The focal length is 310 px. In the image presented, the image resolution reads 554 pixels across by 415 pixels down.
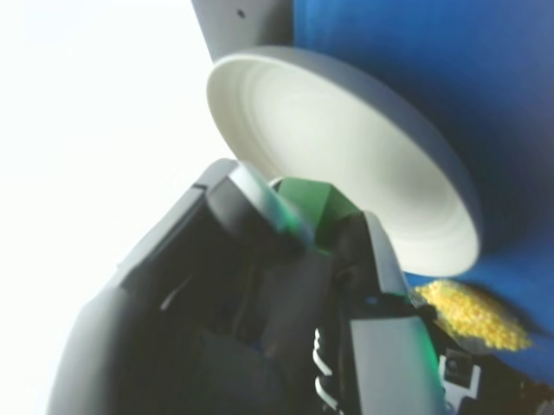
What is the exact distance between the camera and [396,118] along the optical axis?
0.329 ft

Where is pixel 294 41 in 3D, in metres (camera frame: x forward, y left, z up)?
(0.132, -0.005, 0.087)

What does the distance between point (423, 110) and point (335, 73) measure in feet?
0.132

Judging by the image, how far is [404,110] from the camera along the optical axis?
0.104 metres

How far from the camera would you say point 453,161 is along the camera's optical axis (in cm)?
11.3

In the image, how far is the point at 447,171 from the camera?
0.108 m

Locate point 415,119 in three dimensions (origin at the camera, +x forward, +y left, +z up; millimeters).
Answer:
(105, -46, 41)

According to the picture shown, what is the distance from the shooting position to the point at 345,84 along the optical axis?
0.341 feet

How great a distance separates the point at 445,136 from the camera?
0.398 ft

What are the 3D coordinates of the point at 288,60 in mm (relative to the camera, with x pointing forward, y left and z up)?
(111, -2, 65)

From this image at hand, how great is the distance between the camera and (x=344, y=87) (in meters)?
0.103

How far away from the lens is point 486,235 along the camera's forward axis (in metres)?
0.163

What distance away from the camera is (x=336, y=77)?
0.106m
